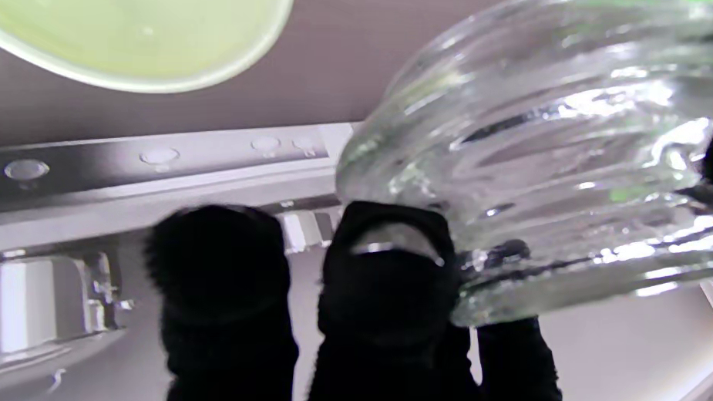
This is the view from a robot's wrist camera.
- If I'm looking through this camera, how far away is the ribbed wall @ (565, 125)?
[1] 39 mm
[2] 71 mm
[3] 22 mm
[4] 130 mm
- 2
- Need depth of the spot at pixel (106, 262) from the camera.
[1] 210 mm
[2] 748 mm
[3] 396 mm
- 3
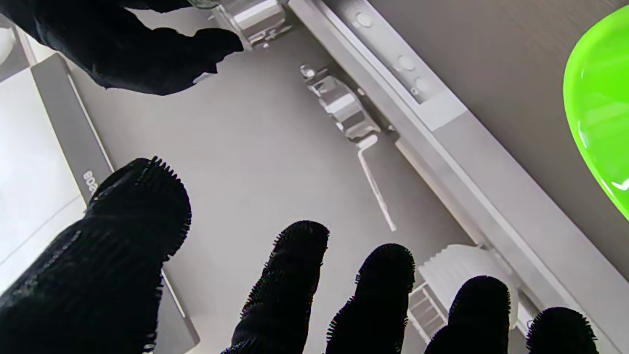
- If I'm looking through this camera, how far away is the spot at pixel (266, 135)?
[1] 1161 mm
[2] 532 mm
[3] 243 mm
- 2
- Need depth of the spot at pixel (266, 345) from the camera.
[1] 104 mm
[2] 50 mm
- 1
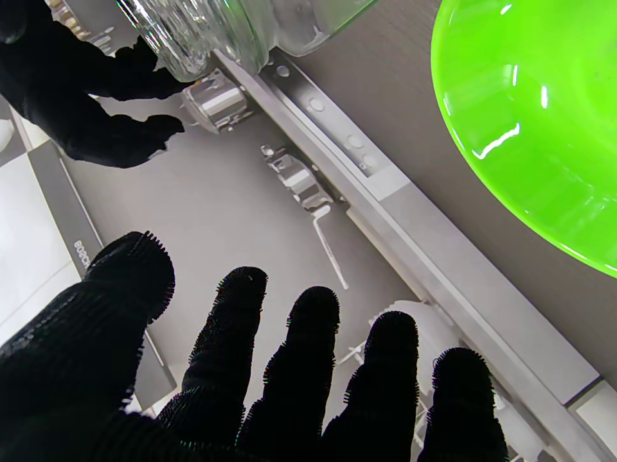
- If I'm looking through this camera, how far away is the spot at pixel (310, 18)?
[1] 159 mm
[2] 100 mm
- 1
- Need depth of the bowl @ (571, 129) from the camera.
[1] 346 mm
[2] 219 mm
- 2
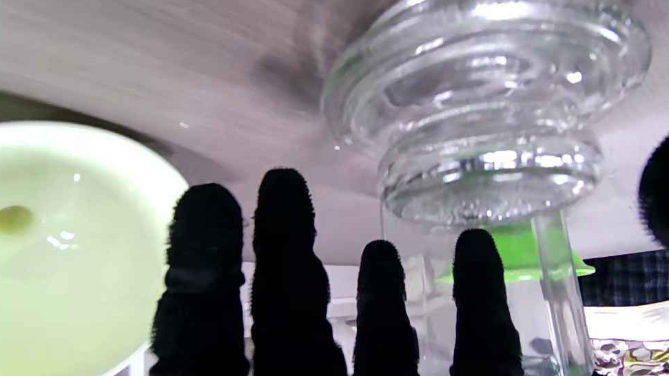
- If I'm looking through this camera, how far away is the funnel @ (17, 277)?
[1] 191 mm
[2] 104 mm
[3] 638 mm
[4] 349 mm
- 1
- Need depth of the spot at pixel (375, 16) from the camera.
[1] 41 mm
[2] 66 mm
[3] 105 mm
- 3
